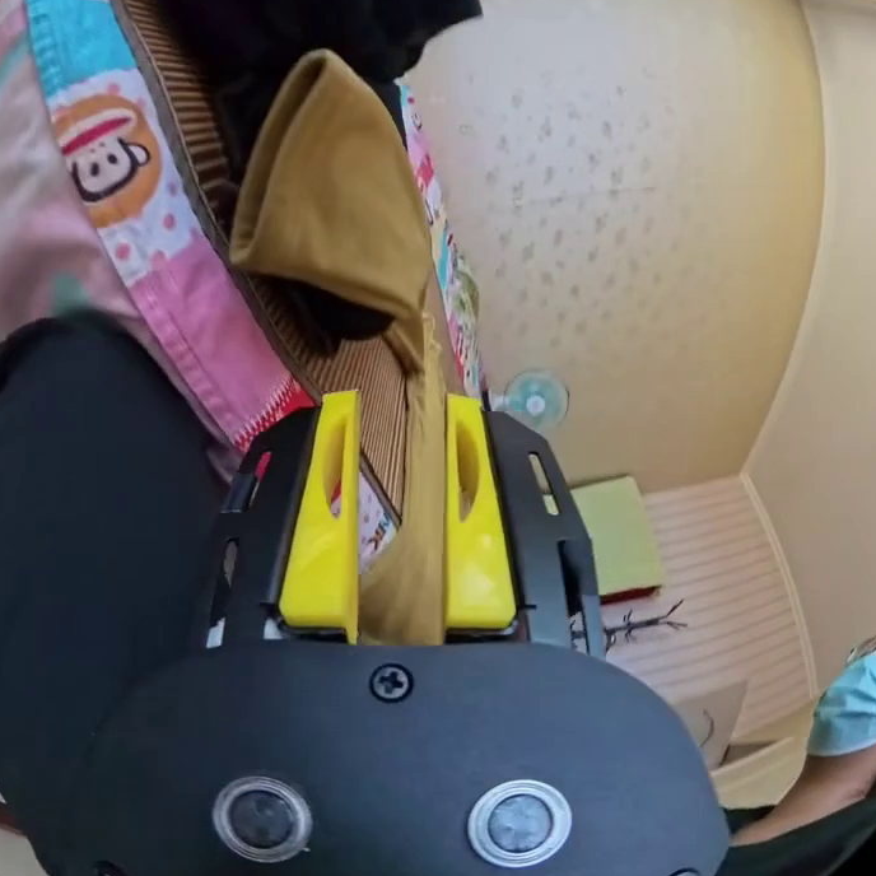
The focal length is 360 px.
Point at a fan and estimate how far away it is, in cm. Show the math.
Location: (536, 397)
Edges: (508, 384), (566, 412)
Apparent size = sqrt((566 - 508)**2 + (412 - 384)**2) = 64 px
Actual size ~ 40.8 cm
Depth = focal length * actual size / apparent size = 360 * 40.8 / 64 = 229.5 cm
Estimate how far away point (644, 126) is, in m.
1.322
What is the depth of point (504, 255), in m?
1.928
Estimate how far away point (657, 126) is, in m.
1.301
